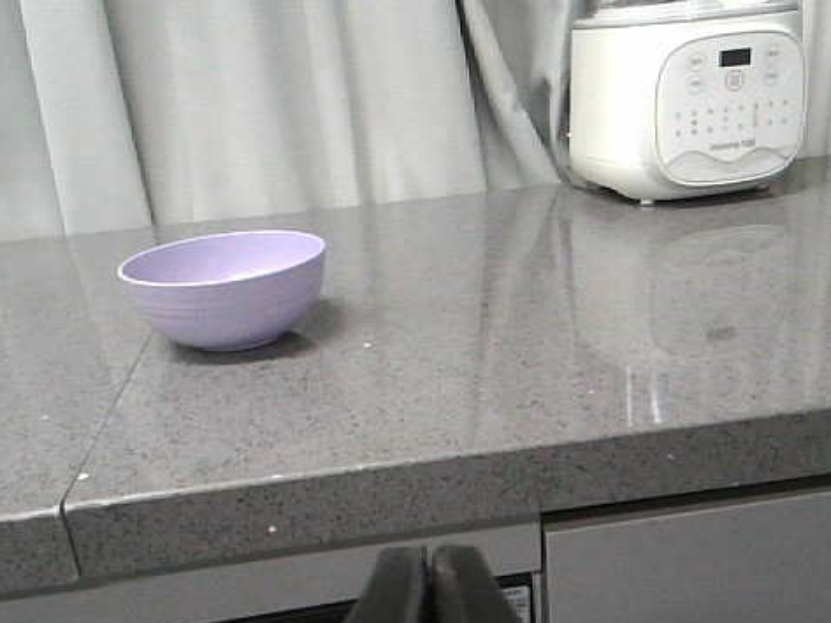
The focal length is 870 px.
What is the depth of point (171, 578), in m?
0.44
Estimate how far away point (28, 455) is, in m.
0.46
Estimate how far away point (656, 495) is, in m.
0.44
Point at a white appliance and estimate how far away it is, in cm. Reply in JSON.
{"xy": [687, 97], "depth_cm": 79.3}
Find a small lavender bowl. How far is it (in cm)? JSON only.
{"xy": [231, 290], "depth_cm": 52.1}
